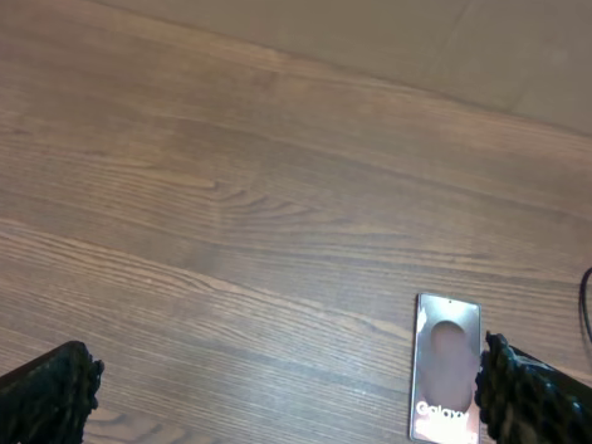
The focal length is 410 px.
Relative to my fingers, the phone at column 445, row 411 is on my right.
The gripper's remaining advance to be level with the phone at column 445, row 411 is 24 cm.
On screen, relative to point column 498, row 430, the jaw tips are higher.
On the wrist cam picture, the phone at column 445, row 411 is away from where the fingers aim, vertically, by 32 cm down.
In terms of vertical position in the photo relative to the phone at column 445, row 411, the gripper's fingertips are further up.
